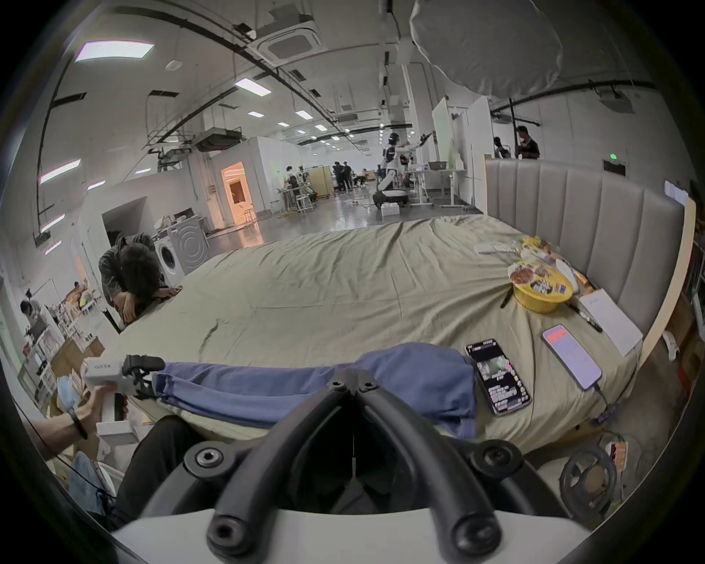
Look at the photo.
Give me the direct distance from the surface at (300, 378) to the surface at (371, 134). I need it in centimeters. In the real scene, the surface at (300, 378) and the surface at (371, 134) are separated by 777.5cm, point to point.
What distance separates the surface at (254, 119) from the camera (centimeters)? The z-distance from the camera to the surface at (254, 119) is 541.0cm.
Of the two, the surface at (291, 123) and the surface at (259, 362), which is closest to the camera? Comparing the surface at (291, 123) with the surface at (259, 362), the nearer to the camera is the surface at (259, 362).
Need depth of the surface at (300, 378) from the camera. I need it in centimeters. Relative to the camera, the surface at (300, 378) sits at a depth of 33.8cm.
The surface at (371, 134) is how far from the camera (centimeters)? The camera sees the surface at (371, 134) at a depth of 602.6cm.
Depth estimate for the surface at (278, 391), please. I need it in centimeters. The camera is separated from the surface at (278, 391) by 32.1cm.
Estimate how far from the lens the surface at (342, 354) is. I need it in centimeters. Measured from the camera, the surface at (342, 354) is 39.6cm away.
